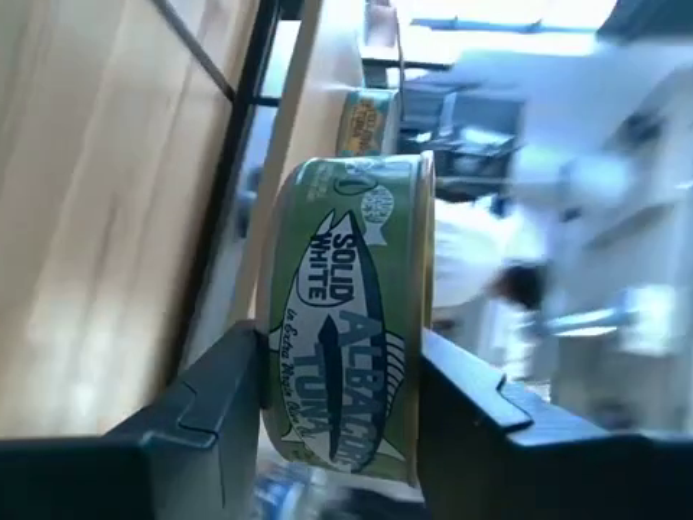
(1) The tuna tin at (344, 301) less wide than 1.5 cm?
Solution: Nope
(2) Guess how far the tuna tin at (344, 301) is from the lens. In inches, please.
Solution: 3.3
